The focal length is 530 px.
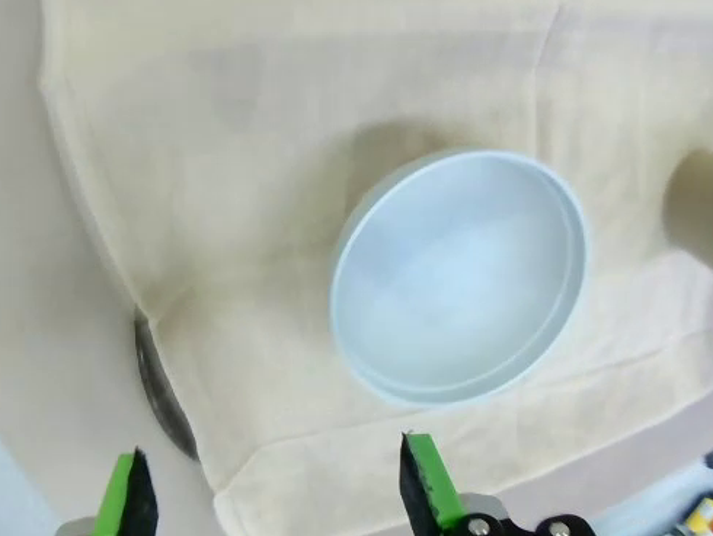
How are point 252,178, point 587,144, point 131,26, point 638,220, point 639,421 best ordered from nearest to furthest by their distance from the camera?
1. point 131,26
2. point 252,178
3. point 587,144
4. point 638,220
5. point 639,421

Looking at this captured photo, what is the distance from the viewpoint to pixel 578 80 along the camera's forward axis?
0.236 meters

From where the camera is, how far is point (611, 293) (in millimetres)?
307

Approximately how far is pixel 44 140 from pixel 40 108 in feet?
0.046

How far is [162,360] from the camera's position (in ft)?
0.708

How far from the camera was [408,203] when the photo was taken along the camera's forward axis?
0.228m

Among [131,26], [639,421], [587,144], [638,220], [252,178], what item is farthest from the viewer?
[639,421]

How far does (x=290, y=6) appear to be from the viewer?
0.625 feet

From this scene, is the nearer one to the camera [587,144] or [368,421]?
[587,144]

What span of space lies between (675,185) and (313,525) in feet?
1.004

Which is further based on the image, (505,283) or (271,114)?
(505,283)

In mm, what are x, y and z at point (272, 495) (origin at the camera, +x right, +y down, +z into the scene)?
(-49, 136, 294)

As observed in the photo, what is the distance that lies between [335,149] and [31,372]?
0.189 meters

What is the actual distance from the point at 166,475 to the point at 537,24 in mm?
313

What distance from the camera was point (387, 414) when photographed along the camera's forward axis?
0.979 feet

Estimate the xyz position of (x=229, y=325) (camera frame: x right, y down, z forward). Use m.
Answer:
(-0.061, 0.027, 0.245)

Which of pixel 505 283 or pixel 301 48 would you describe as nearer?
pixel 301 48

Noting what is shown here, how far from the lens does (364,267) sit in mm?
237

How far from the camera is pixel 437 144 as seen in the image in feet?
0.762

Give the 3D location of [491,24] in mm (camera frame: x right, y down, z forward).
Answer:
(60, -106, 209)

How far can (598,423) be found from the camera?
1.129ft

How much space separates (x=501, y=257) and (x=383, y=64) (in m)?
0.106

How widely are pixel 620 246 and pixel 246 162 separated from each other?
22.0 cm
